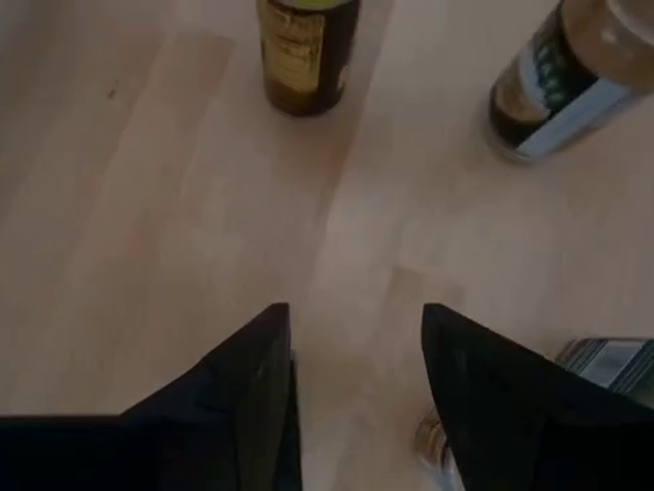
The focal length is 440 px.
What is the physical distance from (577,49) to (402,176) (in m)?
0.11

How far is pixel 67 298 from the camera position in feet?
0.78

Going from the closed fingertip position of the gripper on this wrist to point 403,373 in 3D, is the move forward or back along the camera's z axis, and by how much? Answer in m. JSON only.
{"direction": "forward", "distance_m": 0.132}

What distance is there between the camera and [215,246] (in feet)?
0.81

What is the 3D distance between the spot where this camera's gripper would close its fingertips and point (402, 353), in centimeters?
14.4

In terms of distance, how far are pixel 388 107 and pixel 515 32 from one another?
10.1 cm

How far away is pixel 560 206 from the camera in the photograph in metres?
0.27

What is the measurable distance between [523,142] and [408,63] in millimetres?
88

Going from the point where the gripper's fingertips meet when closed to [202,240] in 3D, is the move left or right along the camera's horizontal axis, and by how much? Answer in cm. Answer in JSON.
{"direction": "left", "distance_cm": 7.8}

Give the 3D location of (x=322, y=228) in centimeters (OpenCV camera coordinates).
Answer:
(-0.3, -1.0, 25.4)

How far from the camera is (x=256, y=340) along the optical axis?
0.273 ft

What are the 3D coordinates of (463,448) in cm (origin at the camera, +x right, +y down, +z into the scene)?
(2.6, 3.9, 8.4)

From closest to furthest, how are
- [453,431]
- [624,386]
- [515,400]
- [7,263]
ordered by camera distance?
[515,400]
[453,431]
[624,386]
[7,263]

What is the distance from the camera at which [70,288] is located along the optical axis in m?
0.24

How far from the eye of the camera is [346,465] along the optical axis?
0.23 meters

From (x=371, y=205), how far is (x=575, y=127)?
110 millimetres

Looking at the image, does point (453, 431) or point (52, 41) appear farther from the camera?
point (52, 41)

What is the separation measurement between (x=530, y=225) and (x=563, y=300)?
0.05m

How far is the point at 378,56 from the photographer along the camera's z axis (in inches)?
10.91

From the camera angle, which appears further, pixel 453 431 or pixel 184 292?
pixel 184 292

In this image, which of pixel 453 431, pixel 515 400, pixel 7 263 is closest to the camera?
pixel 515 400

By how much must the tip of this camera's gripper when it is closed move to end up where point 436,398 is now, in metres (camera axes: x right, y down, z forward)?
(0.016, 0.013, -0.014)

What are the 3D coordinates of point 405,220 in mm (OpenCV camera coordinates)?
(45, -15, 258)

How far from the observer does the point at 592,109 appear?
0.659 ft

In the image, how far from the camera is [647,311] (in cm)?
25.7

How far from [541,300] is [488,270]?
3.5 cm

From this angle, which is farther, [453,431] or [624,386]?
[624,386]
